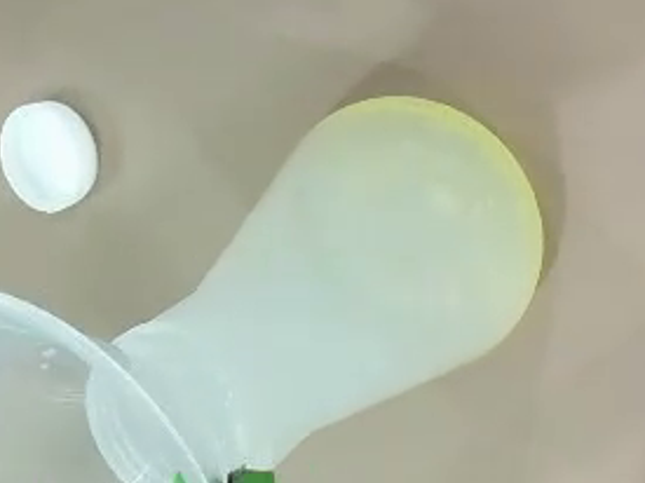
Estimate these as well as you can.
Prompt: If I'm looking through this camera, how far away is the spot at pixel x=139, y=38, in millimeters?
Response: 356 millimeters

Prompt: If I'm looking through this camera, how far away is the spot at pixel x=460, y=41, in millimeters?
Response: 297 millimeters

Prompt: If I'm looking through this camera, how far away is the spot at pixel x=564, y=463, in millimeters?
Response: 328 millimeters

Prompt: If I'm looking through this camera, how far away is the spot at pixel x=575, y=399, in millimeters?
Response: 319 millimeters

Prompt: If I'm looking through this camera, how far away is the spot at pixel x=618, y=472, in millimeters?
Response: 319 millimeters

Prompt: If I'm looking through this camera, how far away is the spot at pixel x=559, y=64, in millimeters?
Response: 285 millimeters

Prompt: Along the viewing direction, how far away is the spot at pixel x=456, y=404, in millimeters?
Response: 343 millimeters

Prompt: What's the distance between the spot at pixel x=564, y=463 and the spot at pixel x=460, y=41, in millimeters?
Response: 170 millimeters

